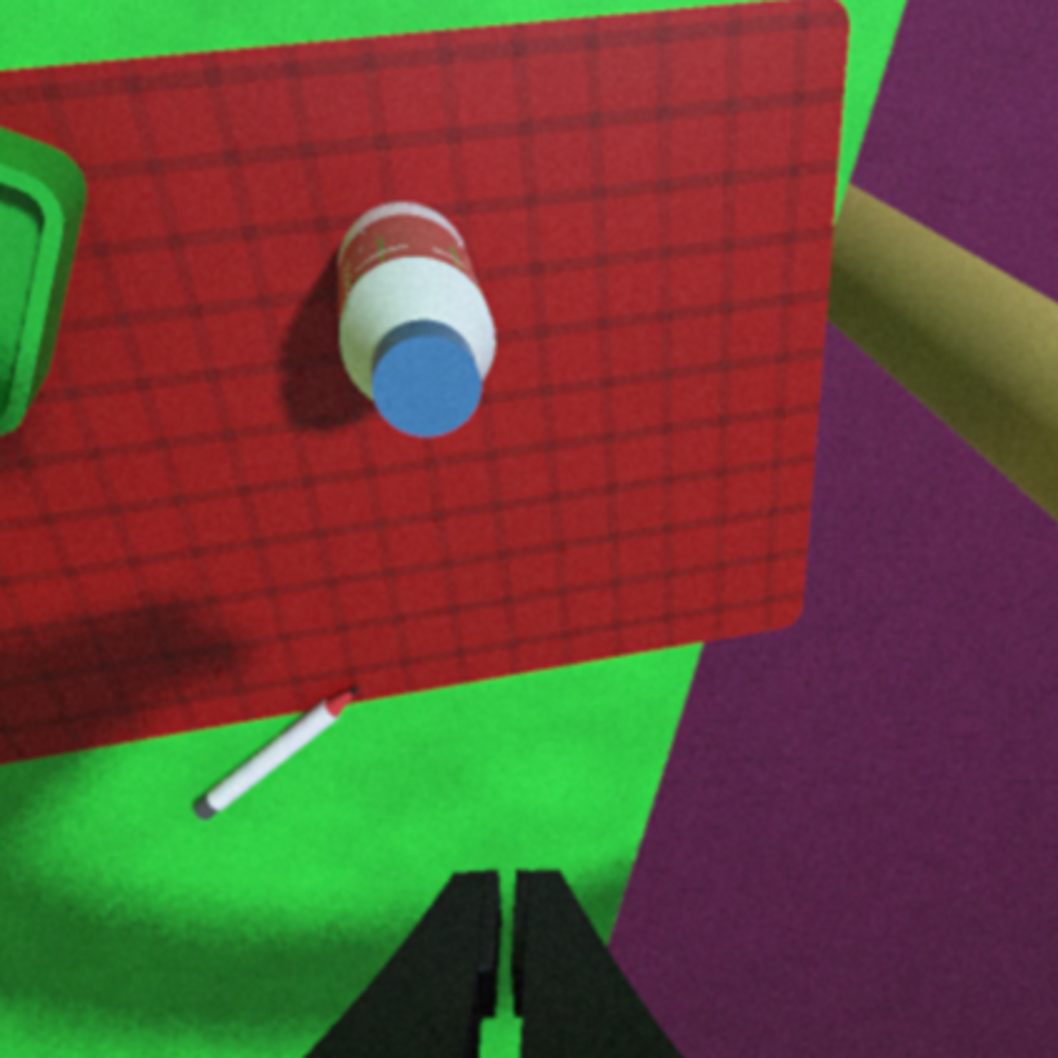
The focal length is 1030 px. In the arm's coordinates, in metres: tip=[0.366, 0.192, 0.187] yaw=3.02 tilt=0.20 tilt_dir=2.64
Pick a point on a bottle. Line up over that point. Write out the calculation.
Bottle: at (413, 318)
Where the gripper would land: (418, 388)
Gap right in the picture ≈ 0.001 m
Gap up in the picture ≈ 0.014 m
Picture right, in the arm's axes = (cos(yaw), sin(yaw)) = (cos(3.02), sin(3.02)) = (-0.993, 0.121)
Picture up, in the arm's axes = (-sin(yaw), cos(yaw)) = (-0.121, -0.993)
Move = gap right · picture right + gap up · picture up = 0.001 · (-0.993, 0.121) + 0.014 · (-0.121, -0.993) = (-0.003, -0.014) m
Target = tip + move = (0.366, 0.192) + (-0.003, -0.014) = (0.363, 0.178) m
Distance to move = √((-0.003)² + (-0.014)²) = 0.014 m
Already lined up (within 0.02 m)? 0.014 < 0.02, so yes
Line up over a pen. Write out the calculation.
Pen: at (271, 756)
Where the gripper would land: (418, 388)
Gap right in the picture ≈ -0.083 m
Gap up in the picture ≈ -0.217 m
Picture right, in the arm's axes = (cos(yaw), sin(yaw)) = (cos(3.02), sin(3.02)) = (-0.993, 0.121)
Picture up, in the arm's axes = (-sin(yaw), cos(yaw)) = (-0.121, -0.993)
Move = gap right · picture right + gap up · picture up = -0.083 · (-0.993, 0.121) + (-0.217) · (-0.121, -0.993) = (0.109, 0.205) m
Target = tip + move = (0.366, 0.192) + (0.109, 0.205) = (0.475, 0.397) m
Distance to move = √(0.109² + 0.205²) = 0.232 m
Already lined up (within 0.02 m)? 0.232 ≥ 0.02, so no
